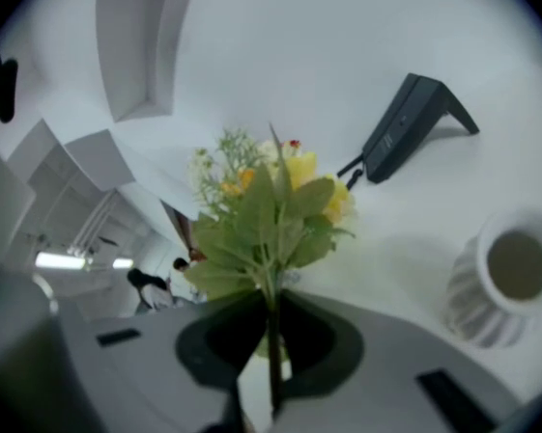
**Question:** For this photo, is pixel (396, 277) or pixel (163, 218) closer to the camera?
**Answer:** pixel (396, 277)

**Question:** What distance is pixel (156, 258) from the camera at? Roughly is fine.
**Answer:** 420cm

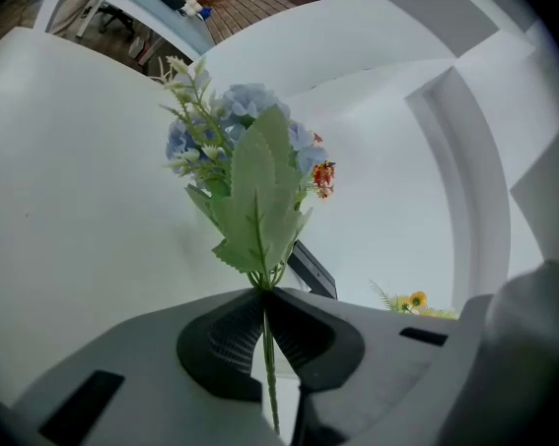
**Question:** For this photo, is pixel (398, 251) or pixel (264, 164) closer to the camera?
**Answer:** pixel (264, 164)

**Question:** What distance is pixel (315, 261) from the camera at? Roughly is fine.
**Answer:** 46cm

